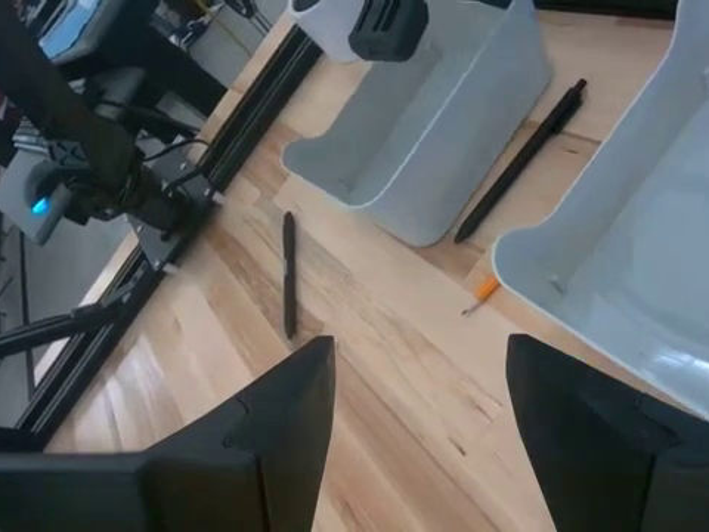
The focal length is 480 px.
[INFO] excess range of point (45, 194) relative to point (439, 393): 52.5cm.
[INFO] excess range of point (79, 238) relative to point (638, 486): 340.5cm.
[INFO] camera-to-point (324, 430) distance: 9.2cm.
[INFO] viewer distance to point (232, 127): 63.4cm.
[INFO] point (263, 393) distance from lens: 7.7cm.
